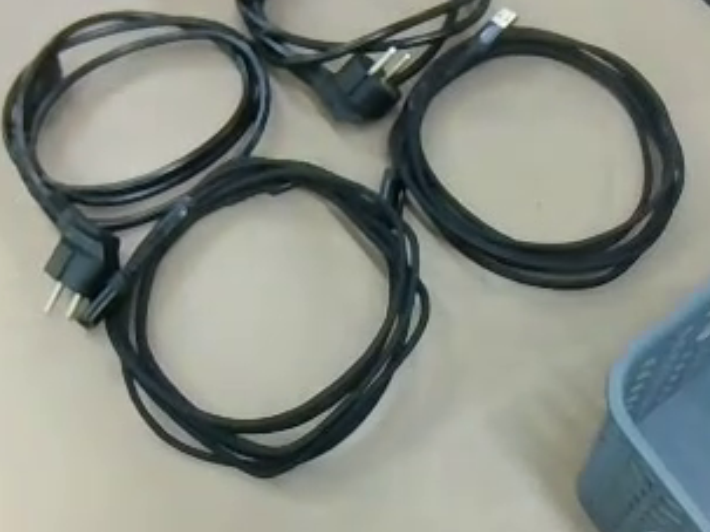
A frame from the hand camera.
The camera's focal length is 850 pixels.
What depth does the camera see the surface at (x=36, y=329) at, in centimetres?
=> 44.4 cm.
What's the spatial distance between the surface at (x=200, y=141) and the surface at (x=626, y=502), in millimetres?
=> 316 mm.
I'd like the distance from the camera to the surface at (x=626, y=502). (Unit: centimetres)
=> 31.5 cm.
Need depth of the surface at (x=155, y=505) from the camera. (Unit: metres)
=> 0.394 m.
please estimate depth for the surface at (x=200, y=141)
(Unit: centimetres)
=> 49.5 cm.
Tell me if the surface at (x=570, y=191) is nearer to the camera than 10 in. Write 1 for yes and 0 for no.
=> 0
